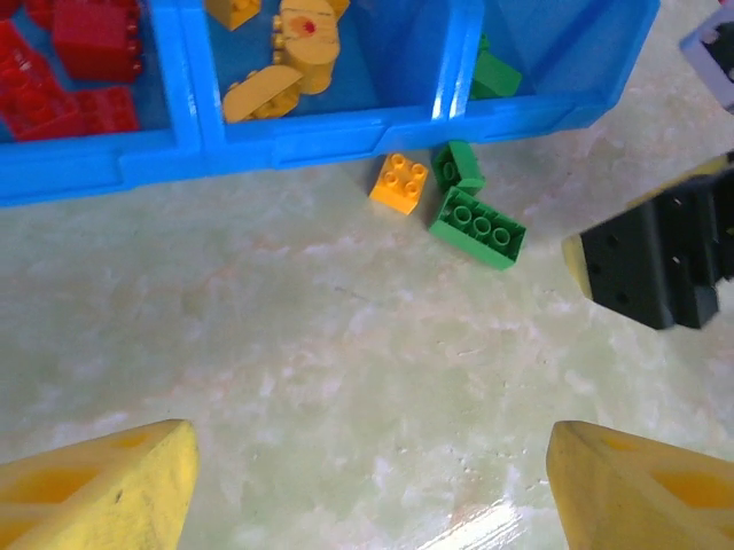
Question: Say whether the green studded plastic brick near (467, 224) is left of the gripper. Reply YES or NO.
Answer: NO.

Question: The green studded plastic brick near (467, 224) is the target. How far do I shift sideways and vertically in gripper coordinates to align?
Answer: Right: 2.6 inches, down: 2.0 inches.

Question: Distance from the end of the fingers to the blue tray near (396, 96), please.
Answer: About 10.9 inches.

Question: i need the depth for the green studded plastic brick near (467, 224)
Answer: About 12.6 inches.

